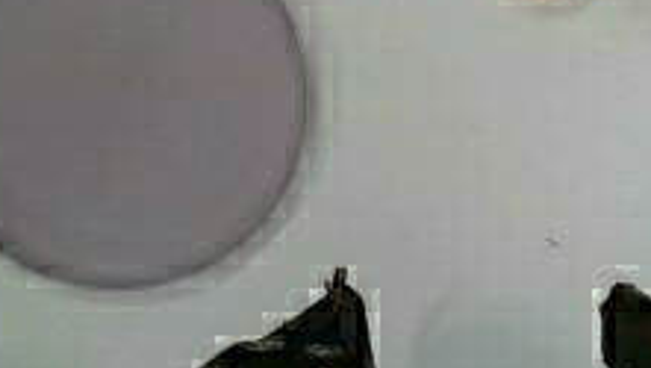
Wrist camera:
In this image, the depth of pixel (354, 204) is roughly 0.515 meters.
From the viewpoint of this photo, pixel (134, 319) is 0.506 meters away.
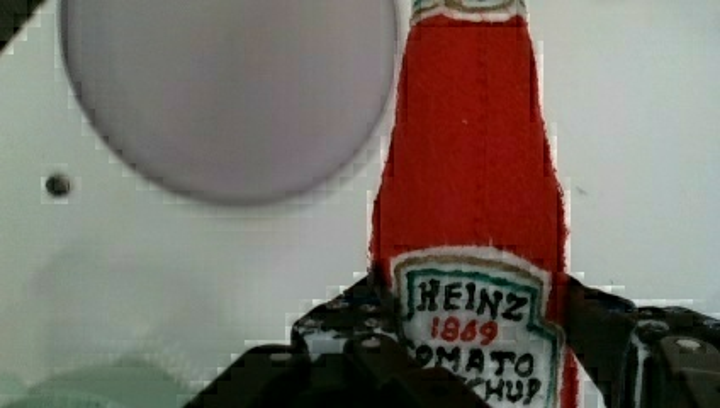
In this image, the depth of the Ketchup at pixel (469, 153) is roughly 0.147 meters.
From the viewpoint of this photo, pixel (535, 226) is 0.147 meters away.
